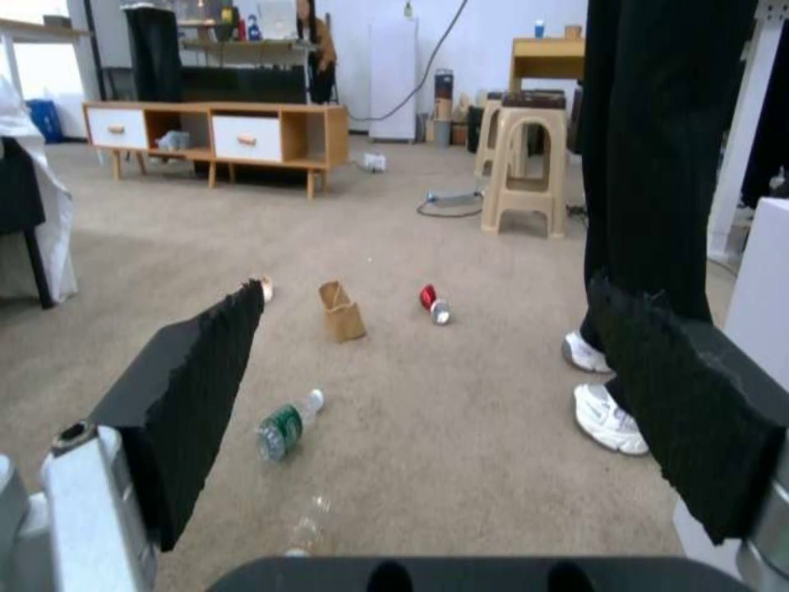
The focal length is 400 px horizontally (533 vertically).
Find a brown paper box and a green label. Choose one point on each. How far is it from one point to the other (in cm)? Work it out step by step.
Brown paper box: at (343, 317), depth ≈ 105.4 cm
Green label: at (286, 418), depth ≈ 73.0 cm
Difference across the image ≈ 14.1 cm
Depth difference = 105.4 − 73.0 = 32.4 cm
Straight-line distance = √(difference across the image² + depth difference²) = √(14.1² + 32.4²) = 35.3 cm
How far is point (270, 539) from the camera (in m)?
0.606
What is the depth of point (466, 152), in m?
4.170
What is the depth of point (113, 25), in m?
4.090
